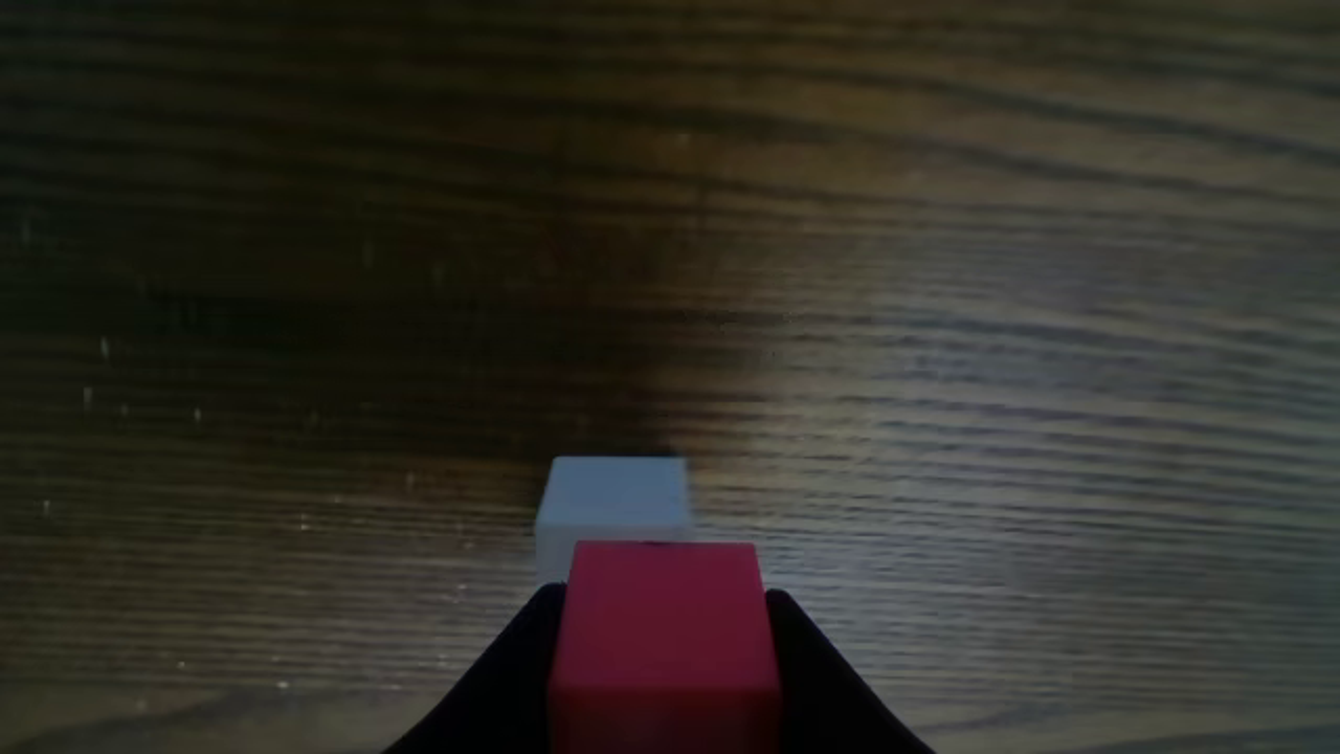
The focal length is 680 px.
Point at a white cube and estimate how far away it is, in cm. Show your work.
Pixel: (614, 499)
Edge pixels: (537, 519), (689, 519)
Size in the image = 689 - 537 = 152 px
Physical size ≈ 2.6 cm
Distance = focal length * physical size / size in the image = 680 * 2.6 / 152 = 11.6 cm
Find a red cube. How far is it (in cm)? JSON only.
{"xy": [664, 614], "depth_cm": 8.3}
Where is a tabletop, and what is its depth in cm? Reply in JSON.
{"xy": [1050, 315], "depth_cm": 12.8}
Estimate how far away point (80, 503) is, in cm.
13.5
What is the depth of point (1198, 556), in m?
0.14
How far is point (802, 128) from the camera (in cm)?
11.7
